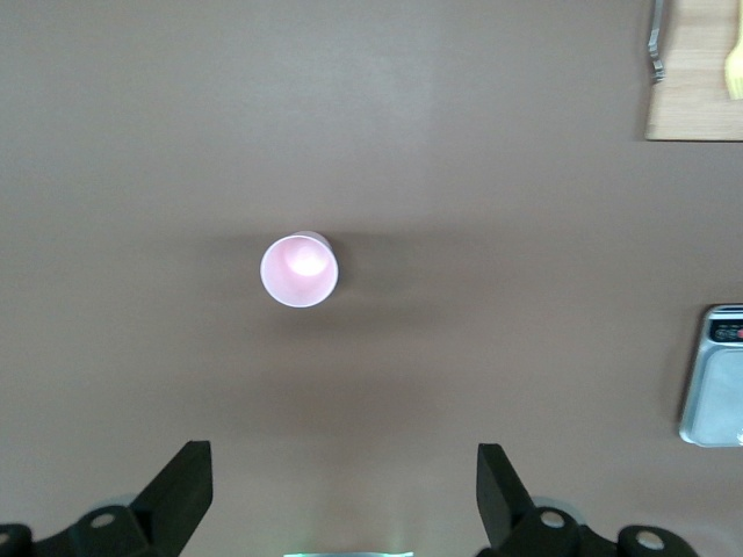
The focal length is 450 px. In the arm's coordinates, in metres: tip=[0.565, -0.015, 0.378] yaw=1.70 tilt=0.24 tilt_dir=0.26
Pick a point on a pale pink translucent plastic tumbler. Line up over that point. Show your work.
Pale pink translucent plastic tumbler: pixel (300, 269)
Going straight down, the gripper lands at: (355, 232)
Error right in the picture ≈ -0.067 m
Error up in the picture ≈ -0.042 m
Picture right, in the arm's axes = (cos(yaw), sin(yaw)) = (cos(1.70), sin(1.70)) = (-0.129, 0.992)
Picture up, in the arm's axes = (-sin(yaw), cos(yaw)) = (-0.992, -0.129)
Move = error right * picture right + error up * picture up = -0.067 * (-0.129, 0.992) + (-0.042) * (-0.992, -0.129) = (0.050, -0.061) m
New position = tip + move = (0.565, -0.015) + (0.050, -0.061) = (0.615, -0.076) m
Length of the move = sqrt(0.050^2 + (-0.061)^2) = 0.079 m
Already lined up (within 0.02 m)? 0.079 >= 0.02, so no
